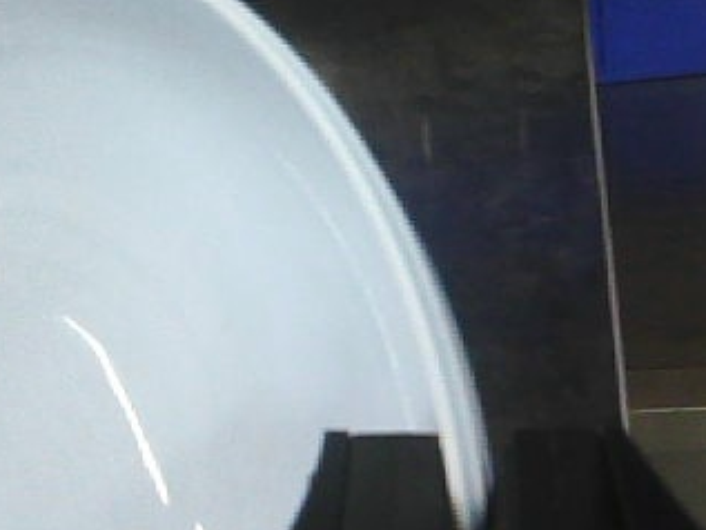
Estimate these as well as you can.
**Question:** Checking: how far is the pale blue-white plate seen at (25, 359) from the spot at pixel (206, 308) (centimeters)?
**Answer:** ~3.3 cm.

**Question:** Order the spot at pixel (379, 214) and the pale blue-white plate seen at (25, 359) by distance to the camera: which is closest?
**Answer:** The spot at pixel (379, 214).

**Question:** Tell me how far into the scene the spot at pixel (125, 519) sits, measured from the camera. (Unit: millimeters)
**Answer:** ~174 mm.

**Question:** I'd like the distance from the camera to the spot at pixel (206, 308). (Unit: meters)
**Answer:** ~0.171 m.

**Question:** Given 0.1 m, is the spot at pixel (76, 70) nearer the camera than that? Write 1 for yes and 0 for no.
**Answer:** 0

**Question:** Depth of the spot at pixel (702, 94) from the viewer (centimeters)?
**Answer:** ~110.2 cm.

